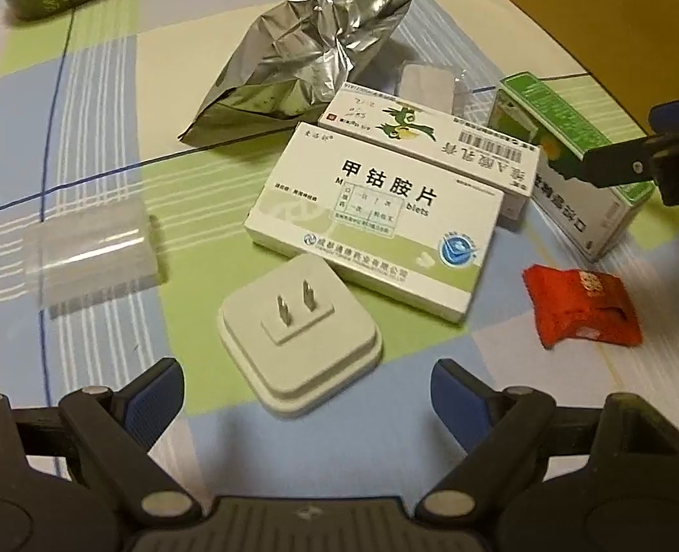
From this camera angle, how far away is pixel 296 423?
0.218m

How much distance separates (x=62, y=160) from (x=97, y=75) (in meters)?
0.097

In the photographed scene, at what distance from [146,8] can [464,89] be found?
0.313 meters

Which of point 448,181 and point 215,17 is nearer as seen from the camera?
point 448,181

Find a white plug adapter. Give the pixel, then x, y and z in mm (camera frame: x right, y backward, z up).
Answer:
(299,339), at (-17, -208, -27)

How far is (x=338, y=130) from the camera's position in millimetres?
261

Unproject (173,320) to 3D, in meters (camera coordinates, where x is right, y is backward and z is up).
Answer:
(-0.086, -0.240, -0.024)

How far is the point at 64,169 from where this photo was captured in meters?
0.289

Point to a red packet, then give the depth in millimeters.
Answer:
(581, 306), 235 millimeters

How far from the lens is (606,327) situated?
9.32 inches

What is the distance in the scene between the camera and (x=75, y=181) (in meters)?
0.283

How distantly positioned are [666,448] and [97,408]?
0.360ft

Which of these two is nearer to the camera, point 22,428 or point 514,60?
point 22,428

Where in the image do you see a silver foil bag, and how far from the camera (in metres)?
[305,57], 0.287 metres

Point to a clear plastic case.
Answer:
(92, 261)

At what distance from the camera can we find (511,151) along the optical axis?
254mm

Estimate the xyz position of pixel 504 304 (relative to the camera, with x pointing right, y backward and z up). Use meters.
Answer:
(0.090, -0.254, -0.016)

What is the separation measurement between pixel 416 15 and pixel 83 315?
1.232ft

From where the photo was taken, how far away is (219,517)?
6.0 cm

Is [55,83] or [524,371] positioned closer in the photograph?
[524,371]

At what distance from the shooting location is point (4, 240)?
258mm
